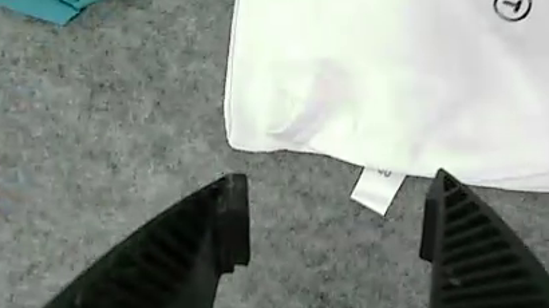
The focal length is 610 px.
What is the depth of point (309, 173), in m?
0.233
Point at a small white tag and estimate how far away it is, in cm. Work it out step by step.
Location: (375, 189)
Opposite edges: (359, 177), (394, 196)
Apparent size = sqrt((394 - 359)**2 + (196 - 177)**2) = 40 px
Physical size ~ 1.6 cm
Depth = focal length * physical size / apparent size = 610 * 1.6 / 40 = 24.4 cm
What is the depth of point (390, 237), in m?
0.241
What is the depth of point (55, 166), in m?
0.230
